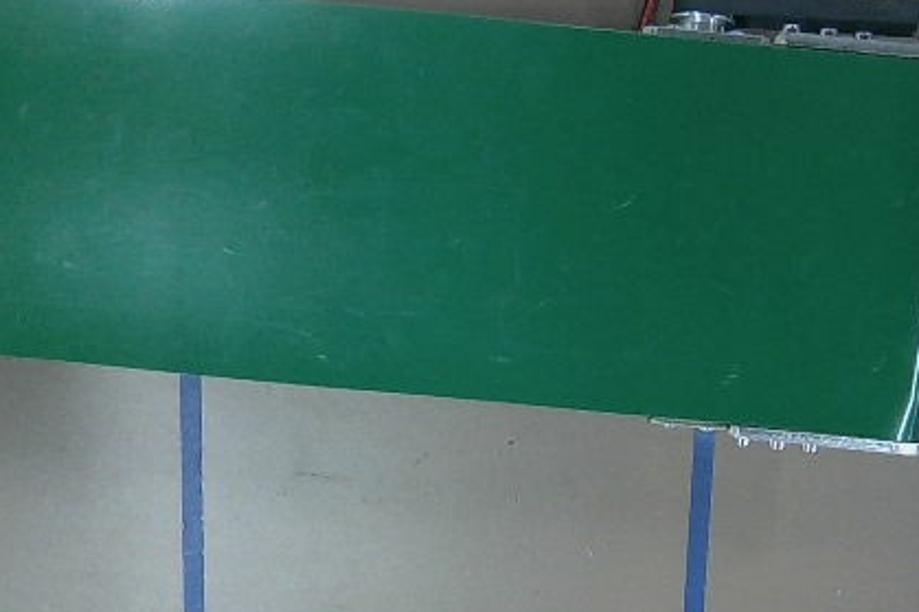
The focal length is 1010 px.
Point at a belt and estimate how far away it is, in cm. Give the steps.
Position in the image: (400, 200)
Endpoints: (393, 391), (424, 15)
Span in the image = sqrt((424 - 393)^2 + (391 - 15)^2) = 377 px
Actual span: about 14.8 cm
Depth = focal length * actual span / span in the image = 1010 * 14.8 / 377 = 39.6 cm
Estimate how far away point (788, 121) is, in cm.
39.7
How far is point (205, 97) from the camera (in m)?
0.40
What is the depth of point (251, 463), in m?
0.48
